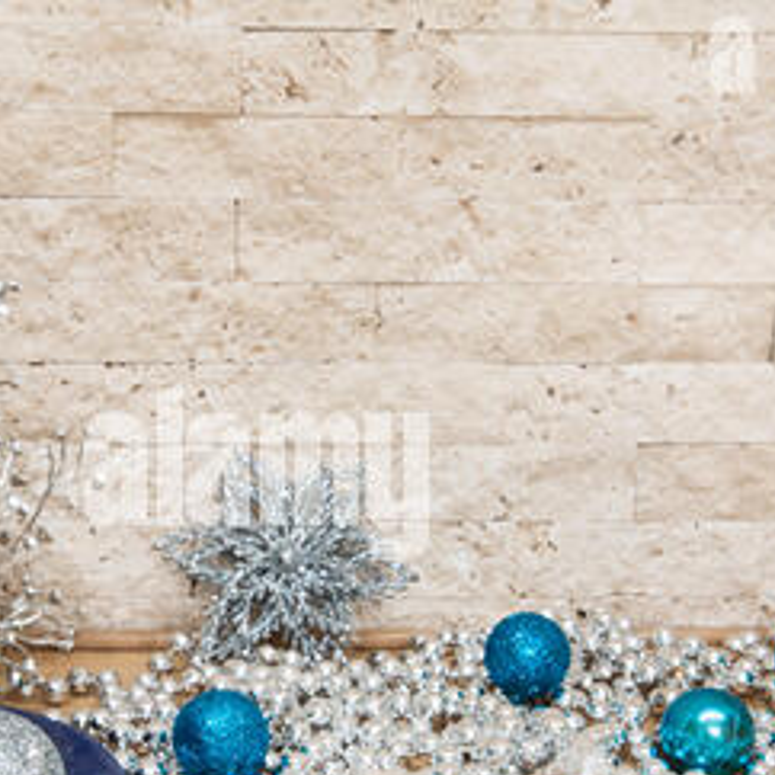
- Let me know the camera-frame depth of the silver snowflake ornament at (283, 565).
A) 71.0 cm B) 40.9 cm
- A)
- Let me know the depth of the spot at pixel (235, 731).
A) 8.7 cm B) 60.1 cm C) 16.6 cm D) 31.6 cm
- B)
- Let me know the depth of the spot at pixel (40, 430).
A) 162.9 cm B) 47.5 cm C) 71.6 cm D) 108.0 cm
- C)
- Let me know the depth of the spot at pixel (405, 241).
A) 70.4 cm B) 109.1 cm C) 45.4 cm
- A)
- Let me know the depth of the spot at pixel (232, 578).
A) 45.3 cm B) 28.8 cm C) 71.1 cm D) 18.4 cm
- C)
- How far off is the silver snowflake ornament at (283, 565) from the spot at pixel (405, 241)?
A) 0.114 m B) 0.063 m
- A)
